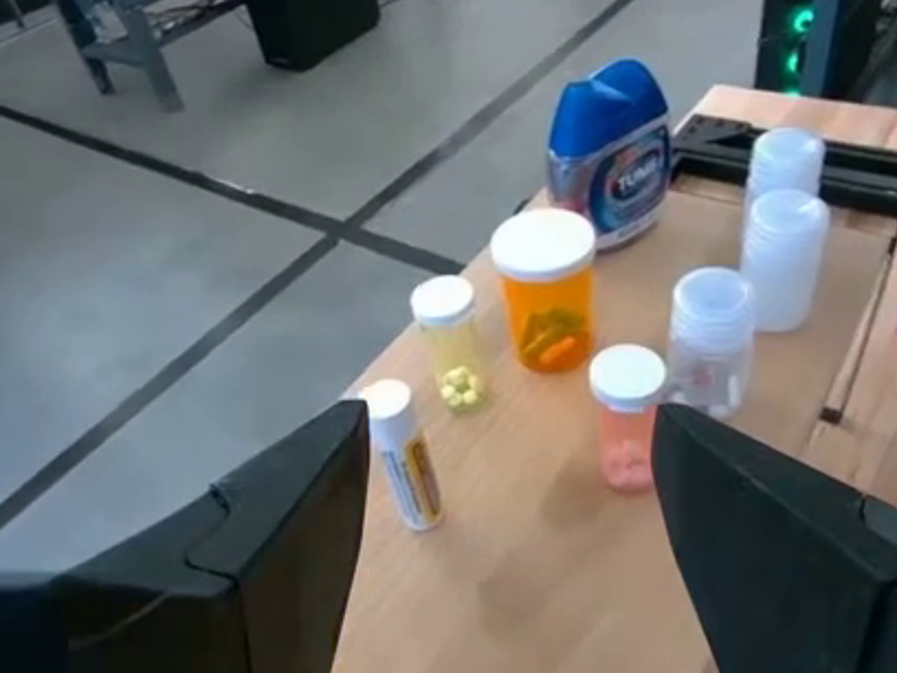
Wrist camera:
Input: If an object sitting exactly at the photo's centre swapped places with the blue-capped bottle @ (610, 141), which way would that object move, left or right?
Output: Right.
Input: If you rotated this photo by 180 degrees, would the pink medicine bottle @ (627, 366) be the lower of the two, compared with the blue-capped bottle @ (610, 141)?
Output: No.
